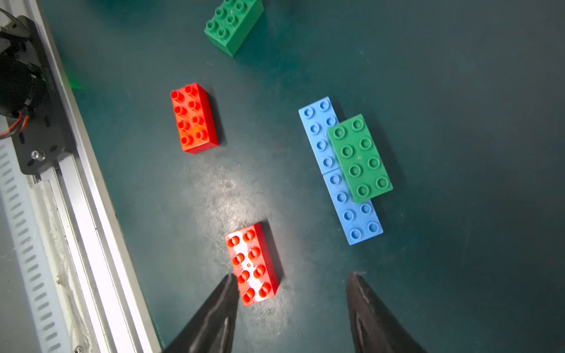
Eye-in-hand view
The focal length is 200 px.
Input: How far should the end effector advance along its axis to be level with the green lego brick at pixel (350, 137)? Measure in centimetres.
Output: 10.6 centimetres
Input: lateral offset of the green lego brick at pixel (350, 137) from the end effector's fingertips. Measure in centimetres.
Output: right: 5.6 centimetres
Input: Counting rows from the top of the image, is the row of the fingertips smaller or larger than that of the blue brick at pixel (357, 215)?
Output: larger
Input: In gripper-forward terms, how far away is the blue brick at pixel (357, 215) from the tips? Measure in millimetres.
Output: 83 millimetres
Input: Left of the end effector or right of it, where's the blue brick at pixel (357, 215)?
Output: right
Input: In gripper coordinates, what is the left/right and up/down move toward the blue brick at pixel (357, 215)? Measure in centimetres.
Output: right: 6.6 centimetres, down: 2.3 centimetres
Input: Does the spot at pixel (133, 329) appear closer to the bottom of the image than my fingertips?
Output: yes
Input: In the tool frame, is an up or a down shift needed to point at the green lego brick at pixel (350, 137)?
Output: up
